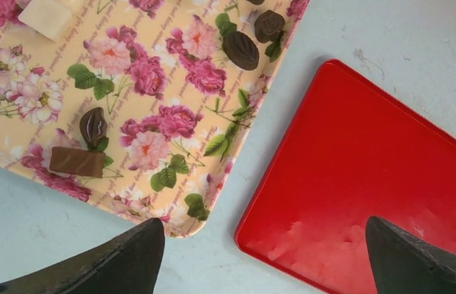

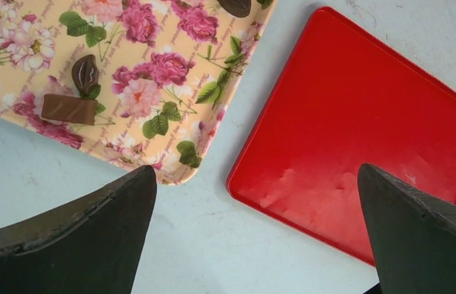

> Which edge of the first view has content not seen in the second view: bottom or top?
Top
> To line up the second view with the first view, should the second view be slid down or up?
Down
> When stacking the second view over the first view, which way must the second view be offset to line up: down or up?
Down
